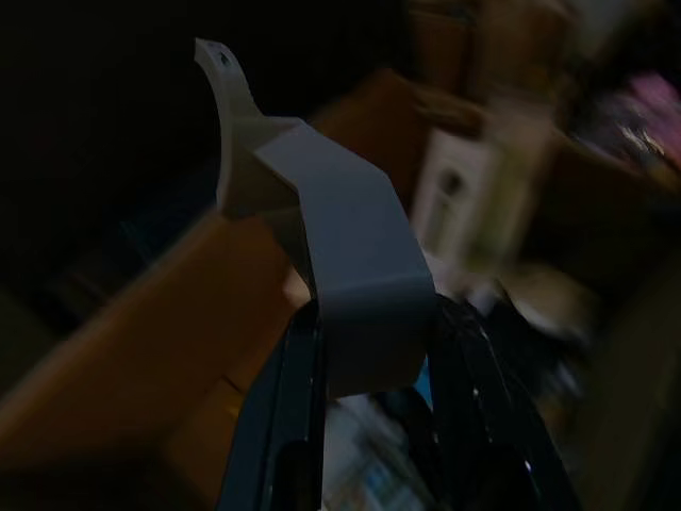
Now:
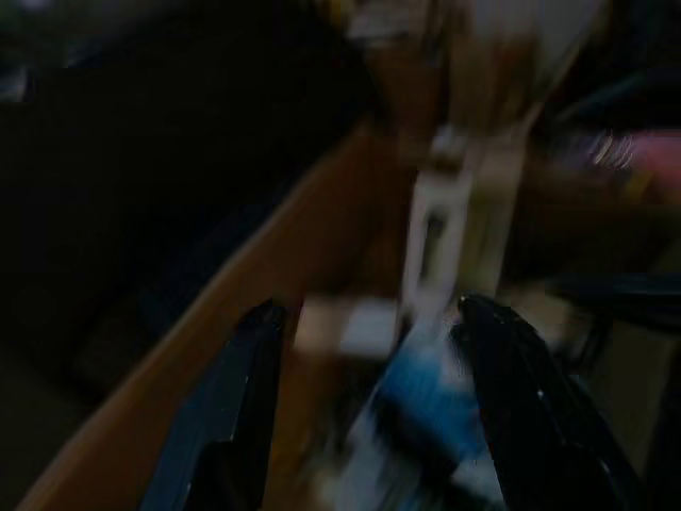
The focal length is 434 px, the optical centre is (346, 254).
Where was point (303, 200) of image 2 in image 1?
hidden
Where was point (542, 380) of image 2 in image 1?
on the gripper
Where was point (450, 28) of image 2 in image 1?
out of view
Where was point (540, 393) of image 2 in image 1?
on the gripper
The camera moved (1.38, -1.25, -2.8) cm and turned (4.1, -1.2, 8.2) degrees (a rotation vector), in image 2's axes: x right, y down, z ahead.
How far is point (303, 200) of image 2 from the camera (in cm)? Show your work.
Match in image 1: hidden, so can't triangulate
Depth by eye ≈ 35.9 cm
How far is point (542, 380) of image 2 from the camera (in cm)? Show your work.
Match in image 1: it moves with the camera, so can't triangulate
Depth by eye ≈ 7.5 cm
